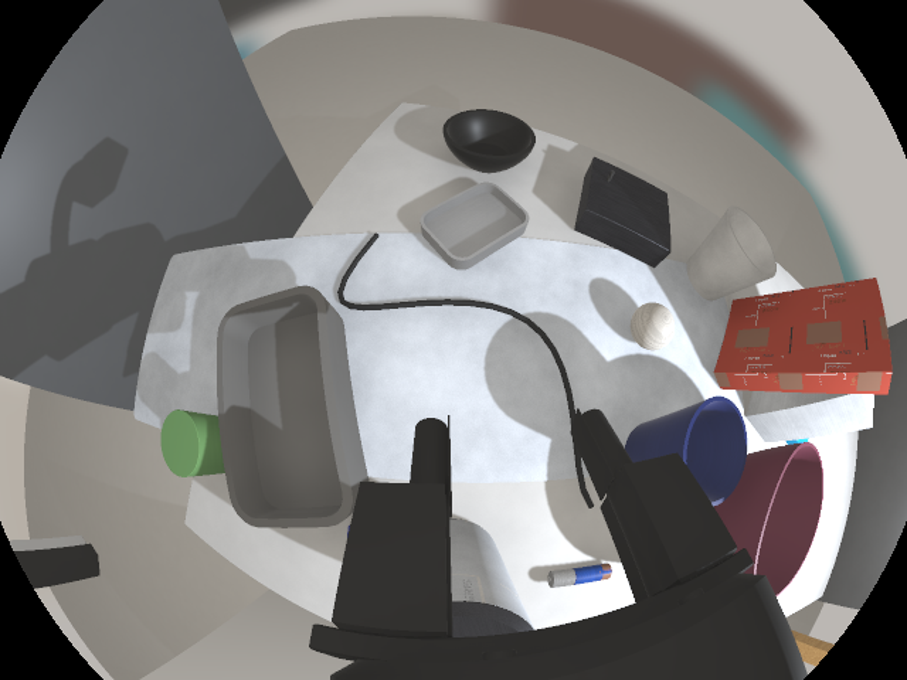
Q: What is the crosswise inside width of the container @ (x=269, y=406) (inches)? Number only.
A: 3
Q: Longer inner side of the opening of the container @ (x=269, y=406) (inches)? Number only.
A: 6
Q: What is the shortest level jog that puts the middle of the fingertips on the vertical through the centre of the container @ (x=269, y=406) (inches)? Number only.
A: 6
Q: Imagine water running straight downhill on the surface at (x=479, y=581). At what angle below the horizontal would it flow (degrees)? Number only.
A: 90
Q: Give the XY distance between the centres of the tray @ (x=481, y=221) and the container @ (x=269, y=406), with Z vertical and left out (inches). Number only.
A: 8
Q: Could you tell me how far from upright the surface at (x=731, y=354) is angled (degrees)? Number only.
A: 21
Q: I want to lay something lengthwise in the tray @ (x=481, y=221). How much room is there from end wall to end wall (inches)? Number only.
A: 3
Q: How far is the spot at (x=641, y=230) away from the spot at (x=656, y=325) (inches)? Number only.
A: 4
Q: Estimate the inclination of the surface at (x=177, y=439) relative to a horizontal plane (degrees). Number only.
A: 0
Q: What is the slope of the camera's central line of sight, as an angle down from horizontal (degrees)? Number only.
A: 73
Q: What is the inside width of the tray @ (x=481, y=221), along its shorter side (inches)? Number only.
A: 2
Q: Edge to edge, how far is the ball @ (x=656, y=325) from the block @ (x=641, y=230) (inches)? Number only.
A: 2
